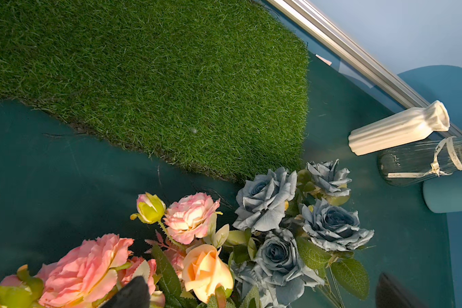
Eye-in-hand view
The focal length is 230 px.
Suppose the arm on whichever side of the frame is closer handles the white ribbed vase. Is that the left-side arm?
no
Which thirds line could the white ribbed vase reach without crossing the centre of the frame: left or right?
right
